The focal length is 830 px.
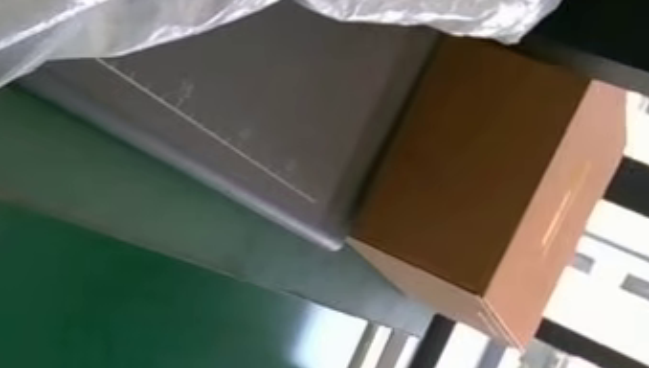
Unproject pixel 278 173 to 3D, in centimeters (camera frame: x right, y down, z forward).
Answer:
(-2.1, -0.4, 39.9)

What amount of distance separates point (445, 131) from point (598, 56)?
11.0cm

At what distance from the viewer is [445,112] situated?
501 mm

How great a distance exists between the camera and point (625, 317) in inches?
124.02

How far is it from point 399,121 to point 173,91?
20.9cm

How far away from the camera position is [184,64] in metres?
0.312

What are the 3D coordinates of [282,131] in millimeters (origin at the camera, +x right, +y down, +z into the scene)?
(-19, -23, 387)

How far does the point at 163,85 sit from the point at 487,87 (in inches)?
9.80

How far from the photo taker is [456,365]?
3322mm

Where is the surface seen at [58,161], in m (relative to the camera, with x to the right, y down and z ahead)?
(-0.100, -0.007, 0.320)

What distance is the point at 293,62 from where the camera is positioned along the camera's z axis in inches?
14.76

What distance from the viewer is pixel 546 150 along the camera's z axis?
49.5 centimetres

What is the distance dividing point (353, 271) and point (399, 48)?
0.635 feet

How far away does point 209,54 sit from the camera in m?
0.323

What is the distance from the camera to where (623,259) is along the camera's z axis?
322.5 cm

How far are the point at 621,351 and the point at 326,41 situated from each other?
304.9cm

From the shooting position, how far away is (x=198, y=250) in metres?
0.426
